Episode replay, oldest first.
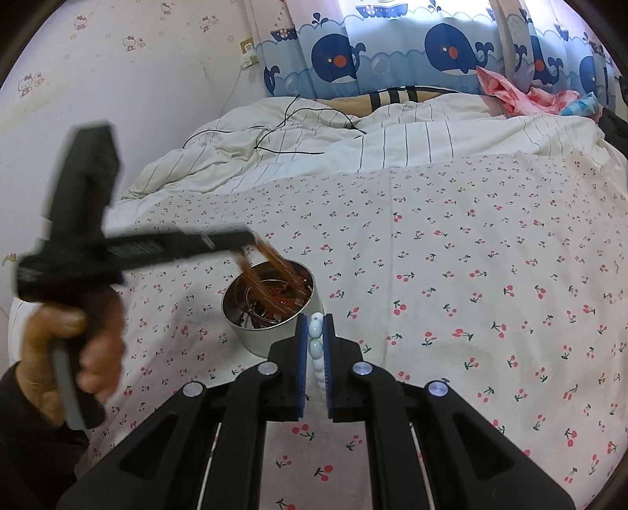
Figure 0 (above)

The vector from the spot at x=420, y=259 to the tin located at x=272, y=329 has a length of 17.6 centimeters.
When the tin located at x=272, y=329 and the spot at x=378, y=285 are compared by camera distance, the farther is the spot at x=378, y=285.
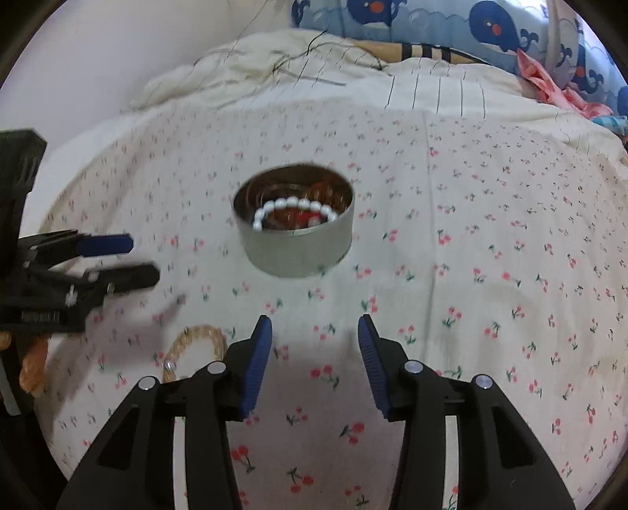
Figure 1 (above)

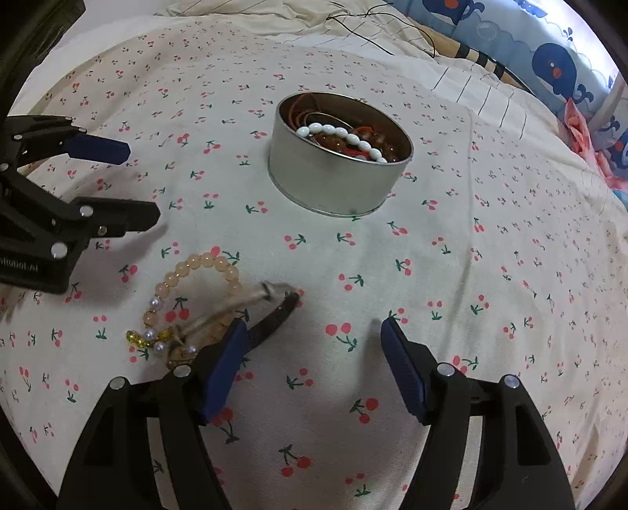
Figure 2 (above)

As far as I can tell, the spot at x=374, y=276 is 13.7 centimeters from the camera.
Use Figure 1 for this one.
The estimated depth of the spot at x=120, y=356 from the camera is 15.1 centimeters.
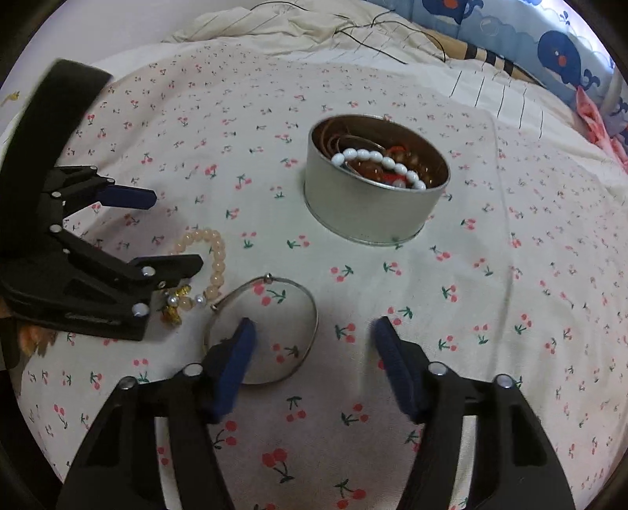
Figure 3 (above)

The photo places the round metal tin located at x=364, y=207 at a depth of 13.1 centimeters.
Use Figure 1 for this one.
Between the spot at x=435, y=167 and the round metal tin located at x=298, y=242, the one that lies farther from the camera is the spot at x=435, y=167.
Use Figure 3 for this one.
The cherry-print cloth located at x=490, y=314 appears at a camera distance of 11.7 centimeters.
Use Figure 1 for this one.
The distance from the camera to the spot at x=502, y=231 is 17.0 centimeters.
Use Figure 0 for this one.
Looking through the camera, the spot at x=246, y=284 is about 26.3 centimeters away.
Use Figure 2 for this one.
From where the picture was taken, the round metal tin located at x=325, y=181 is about 13.7 centimeters away.
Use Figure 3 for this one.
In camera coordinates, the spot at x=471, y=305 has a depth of 12.3 centimeters.
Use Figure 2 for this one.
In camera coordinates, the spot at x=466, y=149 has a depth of 22.5 centimeters.
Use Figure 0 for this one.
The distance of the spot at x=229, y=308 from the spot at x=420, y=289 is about 19.5 centimeters.
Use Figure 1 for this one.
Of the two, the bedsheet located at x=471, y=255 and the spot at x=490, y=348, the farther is the bedsheet located at x=471, y=255.
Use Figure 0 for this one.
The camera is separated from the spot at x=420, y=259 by 25.6 centimeters.
